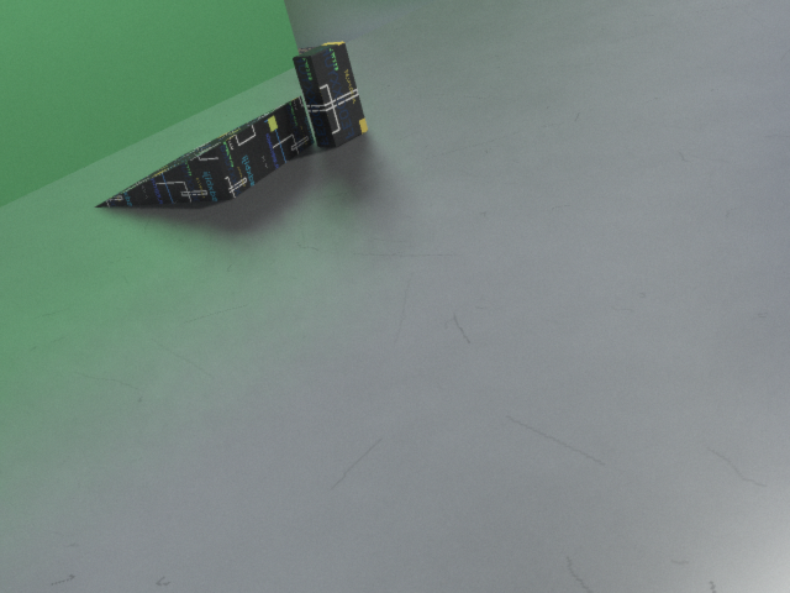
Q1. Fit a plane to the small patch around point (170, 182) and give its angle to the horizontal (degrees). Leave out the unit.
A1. 90

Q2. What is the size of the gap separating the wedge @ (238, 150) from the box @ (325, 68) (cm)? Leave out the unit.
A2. 1.0

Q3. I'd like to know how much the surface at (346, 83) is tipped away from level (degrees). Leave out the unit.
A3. 90

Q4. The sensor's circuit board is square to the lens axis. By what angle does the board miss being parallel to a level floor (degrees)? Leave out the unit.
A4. 66

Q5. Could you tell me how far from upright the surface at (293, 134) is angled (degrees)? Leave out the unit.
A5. 0

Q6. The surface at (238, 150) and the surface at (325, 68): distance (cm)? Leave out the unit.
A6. 7.7

